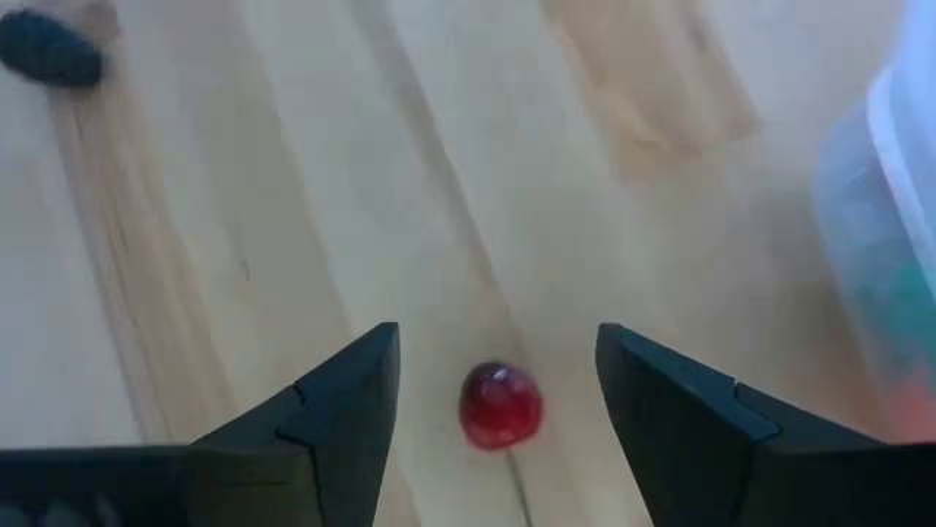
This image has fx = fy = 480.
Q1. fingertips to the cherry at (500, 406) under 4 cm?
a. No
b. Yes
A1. b

